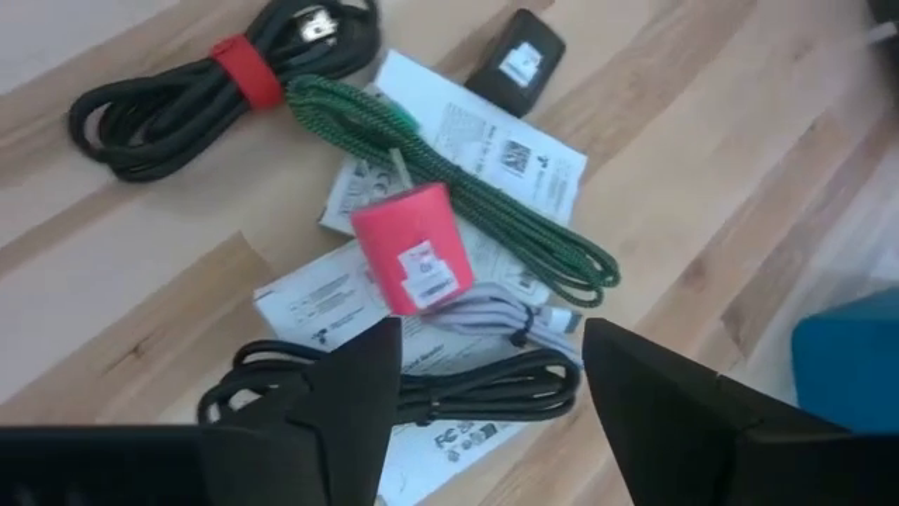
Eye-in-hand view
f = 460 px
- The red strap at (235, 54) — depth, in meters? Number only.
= 0.167
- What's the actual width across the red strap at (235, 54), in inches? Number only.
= 0.5
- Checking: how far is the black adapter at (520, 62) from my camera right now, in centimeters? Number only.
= 20.6
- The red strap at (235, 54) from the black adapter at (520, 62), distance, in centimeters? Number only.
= 11.8
